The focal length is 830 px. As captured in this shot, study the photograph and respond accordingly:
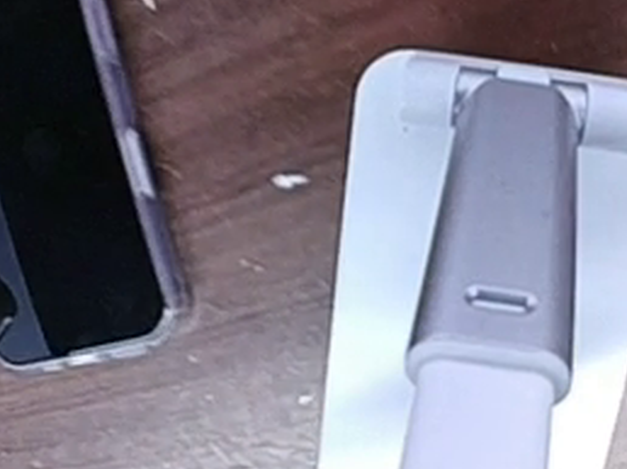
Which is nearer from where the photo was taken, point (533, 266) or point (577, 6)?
point (533, 266)

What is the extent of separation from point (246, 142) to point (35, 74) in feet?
0.222

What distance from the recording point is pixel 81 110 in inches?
9.11

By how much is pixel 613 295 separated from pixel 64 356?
165 millimetres

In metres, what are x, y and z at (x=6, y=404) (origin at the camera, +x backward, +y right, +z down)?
(-0.268, -0.106, 0.059)

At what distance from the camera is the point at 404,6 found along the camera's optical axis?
0.699 ft

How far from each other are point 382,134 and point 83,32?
0.105 m

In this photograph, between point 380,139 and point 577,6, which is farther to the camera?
point 577,6

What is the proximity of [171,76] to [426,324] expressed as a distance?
147mm

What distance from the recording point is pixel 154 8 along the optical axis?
0.231 meters

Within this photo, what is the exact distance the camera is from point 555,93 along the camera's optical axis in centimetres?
15.1

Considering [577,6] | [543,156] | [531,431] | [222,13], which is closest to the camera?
[531,431]

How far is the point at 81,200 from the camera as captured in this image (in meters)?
0.237

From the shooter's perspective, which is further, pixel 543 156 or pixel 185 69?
pixel 185 69

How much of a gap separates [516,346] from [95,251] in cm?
16.2

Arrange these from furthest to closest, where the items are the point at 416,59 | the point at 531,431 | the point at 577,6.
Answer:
1. the point at 577,6
2. the point at 416,59
3. the point at 531,431

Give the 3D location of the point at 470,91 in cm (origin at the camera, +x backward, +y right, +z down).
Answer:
(-15.7, 3.1, -2.8)

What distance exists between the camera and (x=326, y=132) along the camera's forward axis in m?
0.224

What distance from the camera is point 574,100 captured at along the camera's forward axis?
155 millimetres

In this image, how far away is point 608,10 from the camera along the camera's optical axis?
7.88 inches

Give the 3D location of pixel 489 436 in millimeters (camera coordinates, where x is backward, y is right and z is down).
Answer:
(-99, 22, 25)

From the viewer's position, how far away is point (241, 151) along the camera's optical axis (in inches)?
9.11

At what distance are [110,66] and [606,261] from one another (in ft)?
0.474
